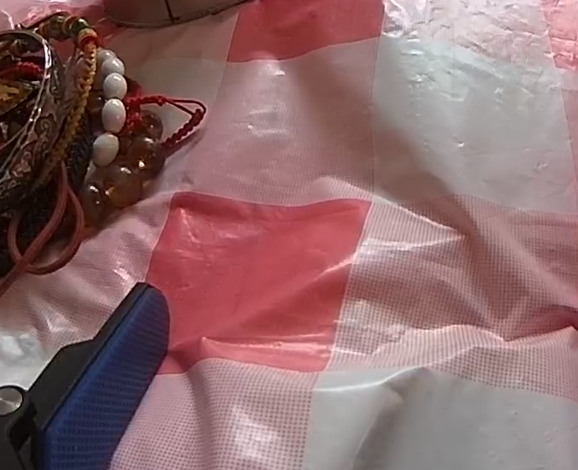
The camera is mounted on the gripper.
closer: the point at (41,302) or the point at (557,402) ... the point at (557,402)
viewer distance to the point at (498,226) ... 12cm
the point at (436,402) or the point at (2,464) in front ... the point at (2,464)
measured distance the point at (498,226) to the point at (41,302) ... 12cm
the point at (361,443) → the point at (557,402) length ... 4cm
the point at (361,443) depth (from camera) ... 9cm
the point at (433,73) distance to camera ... 15cm
